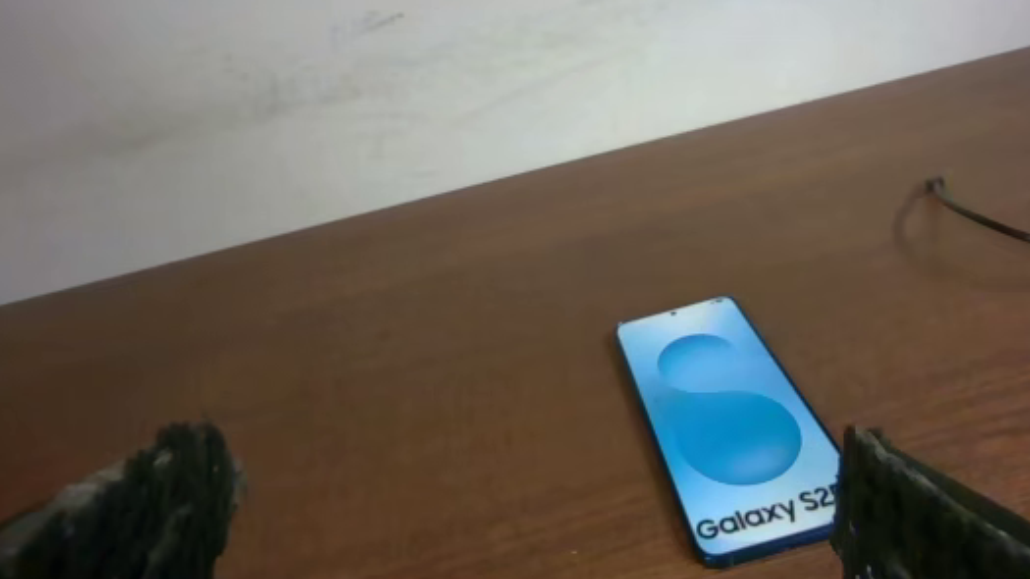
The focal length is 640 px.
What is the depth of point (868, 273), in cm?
39.1
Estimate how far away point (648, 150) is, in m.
0.624
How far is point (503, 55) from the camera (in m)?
0.581
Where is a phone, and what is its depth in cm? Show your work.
Location: (748, 450)
Edge pixels: (662, 453), (805, 401)
Span in pixels = sqrt((805 - 662)^2 + (453 - 401)^2) = 152 px
Actual span: about 7.5 cm
Depth = focal length * actual span / span in pixels = 640 * 7.5 / 152 = 31.6 cm
